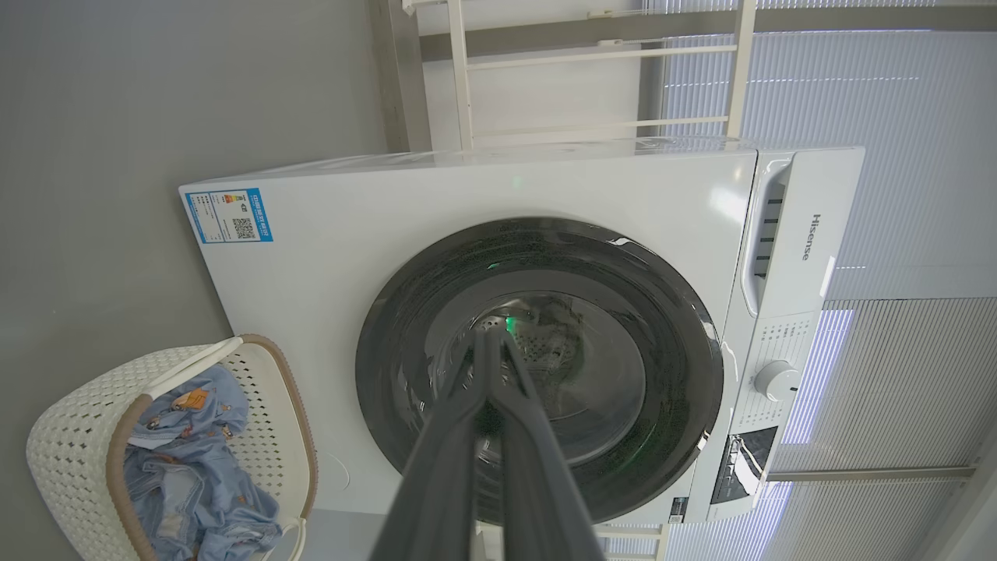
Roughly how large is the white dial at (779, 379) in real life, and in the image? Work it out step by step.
Real size ≈ 5.0 cm
Endpoints: (766, 398), (790, 365)
Size in the image = √((790 − 766)² + (398 − 365)²) = 41 px
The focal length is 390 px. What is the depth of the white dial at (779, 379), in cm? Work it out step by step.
Distance from the camera = focal length × real size / size in the image = 390 × 5.0 / 41 = 47.6 cm
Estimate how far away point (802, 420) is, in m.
1.340
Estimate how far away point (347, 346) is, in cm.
50.8
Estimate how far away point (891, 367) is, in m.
1.234
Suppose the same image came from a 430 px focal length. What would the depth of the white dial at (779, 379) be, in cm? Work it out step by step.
Distance from the camera = focal length × real size / size in the image = 430 × 5.0 / 41 = 52.4 cm
